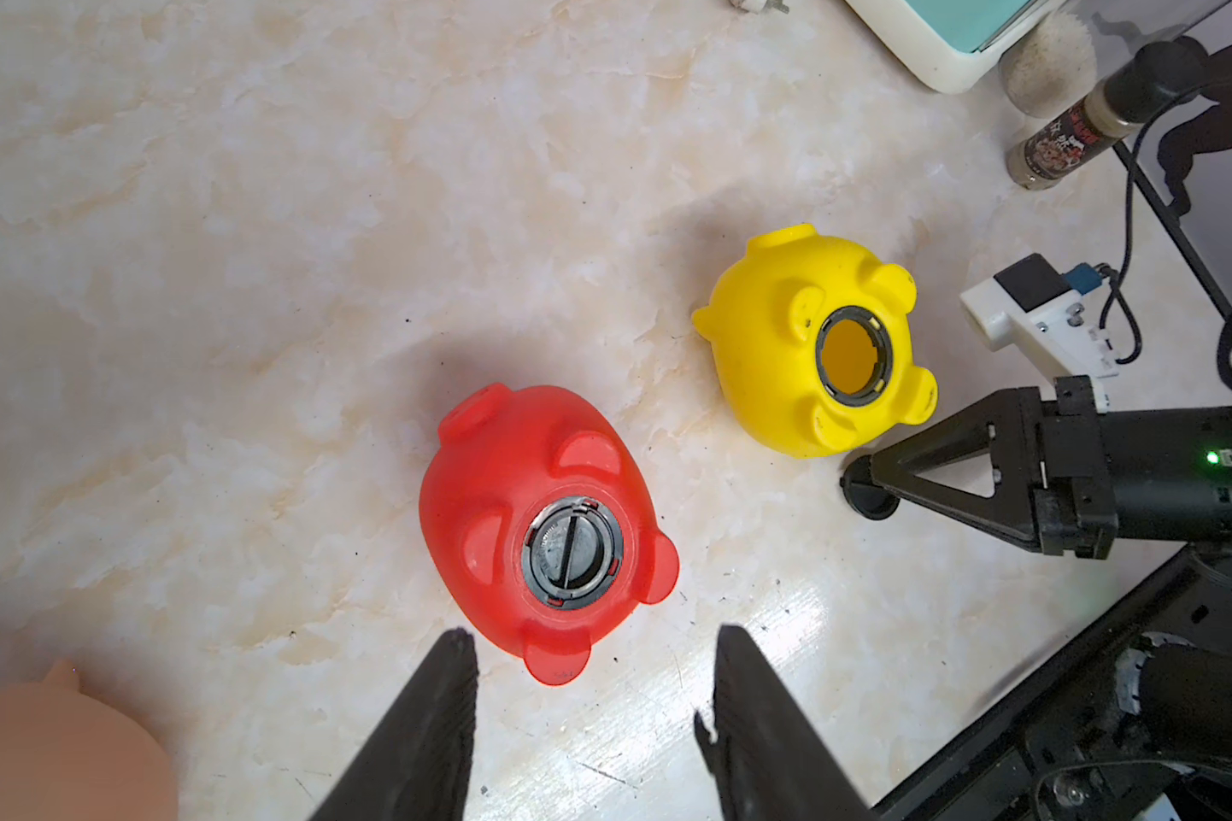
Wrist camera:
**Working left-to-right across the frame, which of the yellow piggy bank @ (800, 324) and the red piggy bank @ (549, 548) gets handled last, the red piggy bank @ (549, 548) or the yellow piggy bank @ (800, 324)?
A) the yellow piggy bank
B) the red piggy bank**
A)

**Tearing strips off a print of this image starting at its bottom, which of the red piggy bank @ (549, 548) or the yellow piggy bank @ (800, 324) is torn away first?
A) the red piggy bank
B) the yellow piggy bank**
A)

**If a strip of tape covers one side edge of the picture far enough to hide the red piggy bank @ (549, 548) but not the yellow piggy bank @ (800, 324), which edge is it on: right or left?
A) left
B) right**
A)

